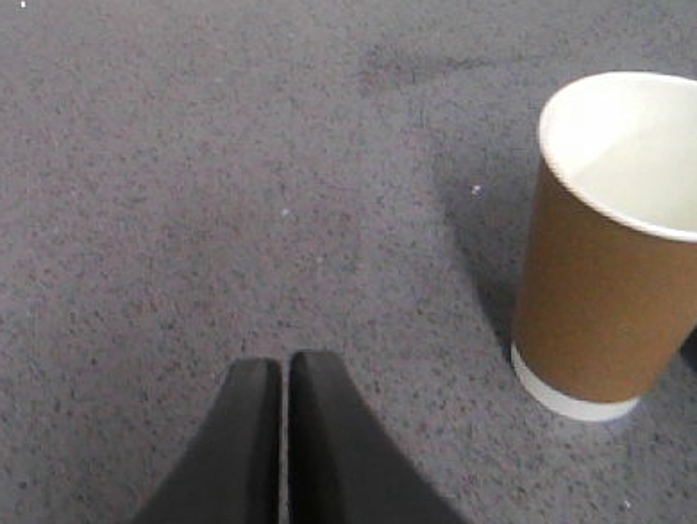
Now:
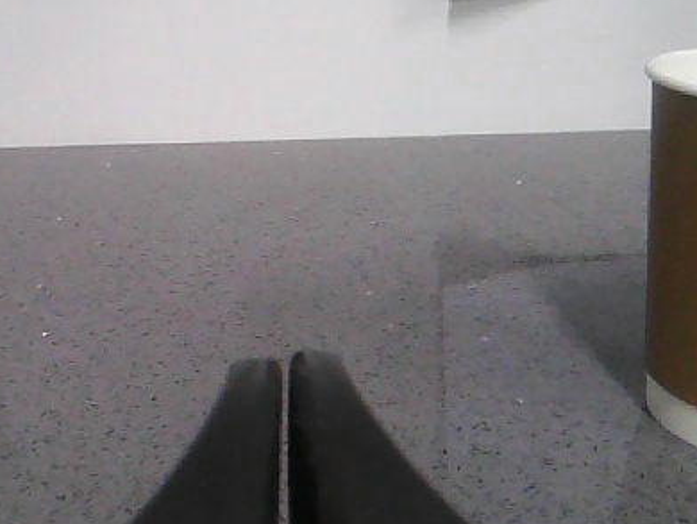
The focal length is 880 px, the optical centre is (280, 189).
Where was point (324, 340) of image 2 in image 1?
[243, 280]
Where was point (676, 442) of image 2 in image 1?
[528, 401]
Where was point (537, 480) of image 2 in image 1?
[412, 448]
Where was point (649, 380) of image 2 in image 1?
[515, 347]
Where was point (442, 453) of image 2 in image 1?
hidden
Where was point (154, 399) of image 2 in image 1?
[94, 363]
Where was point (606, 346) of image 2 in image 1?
[488, 281]
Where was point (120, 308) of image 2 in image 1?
[54, 239]
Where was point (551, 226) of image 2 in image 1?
[461, 105]
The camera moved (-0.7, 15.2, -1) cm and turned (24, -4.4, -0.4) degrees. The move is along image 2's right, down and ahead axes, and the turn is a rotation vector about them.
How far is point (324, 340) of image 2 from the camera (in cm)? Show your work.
Same point in image 1: (243, 280)
Lens distortion: small
Without the rotation = (243, 280) rotated by (-24, 4.4, 0.4) degrees = (309, 695)
Parallax in y = 695 - 340 = 355 px
Pixels from centre = 695 - 189 = 506 px
Depth = (focal length * move down - pixels from centre * move ahead) / parallax = (880 * 15.2 - 506 * (-1)) / 355 = (13376 - (-506)) / 355 = 13882 / 355 = 39.1 cm
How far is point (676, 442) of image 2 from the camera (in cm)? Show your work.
Same point in image 1: (528, 401)
Lens distortion: small
Without the rotation = (528, 401) rotated by (-24, 4.4, 0.4) degrees = (668, 883)
Parallax in y = 883 - 442 = 441 px
Pixels from centre = 883 - 189 = 694 px
Depth = (focal length * move down - pixels from centre * move ahead) / parallax = (880 * 15.2 - 694 * (-1)) / 441 = (13376 - (-694)) / 441 = 14070 / 441 = 31.9 cm
